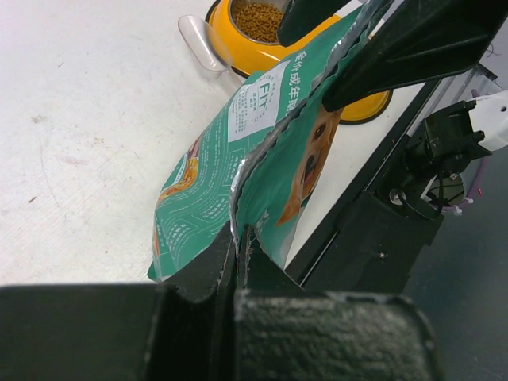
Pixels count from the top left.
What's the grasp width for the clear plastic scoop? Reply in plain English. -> The clear plastic scoop measures 5.8 centimeters across.
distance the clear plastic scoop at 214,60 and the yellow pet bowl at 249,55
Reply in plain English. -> The yellow pet bowl at 249,55 lies at a distance from the clear plastic scoop at 214,60 of about 6.7 centimeters.
